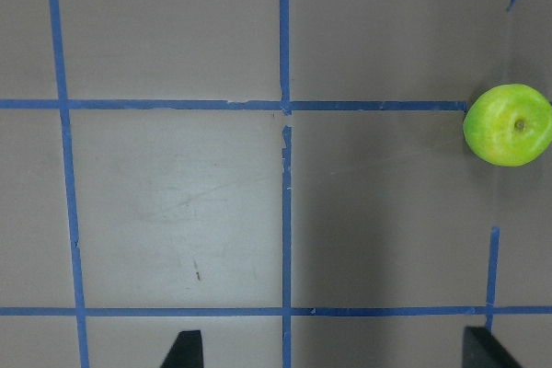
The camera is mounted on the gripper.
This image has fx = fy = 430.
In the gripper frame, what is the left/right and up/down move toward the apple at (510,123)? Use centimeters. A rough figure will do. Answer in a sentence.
The in-plane displacement from the gripper axis to the apple at (510,123) amounts to 19 cm to the right and 9 cm up.
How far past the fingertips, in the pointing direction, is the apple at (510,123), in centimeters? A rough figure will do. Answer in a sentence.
For the fingertips to be even with the apple at (510,123), the arm must advance 25 cm.
